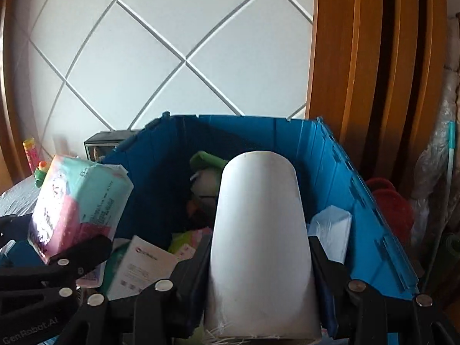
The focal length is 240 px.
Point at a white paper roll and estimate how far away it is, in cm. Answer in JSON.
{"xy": [261, 292], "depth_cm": 7.5}
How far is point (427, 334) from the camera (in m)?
0.045
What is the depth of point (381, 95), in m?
0.663
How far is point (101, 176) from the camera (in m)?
0.123
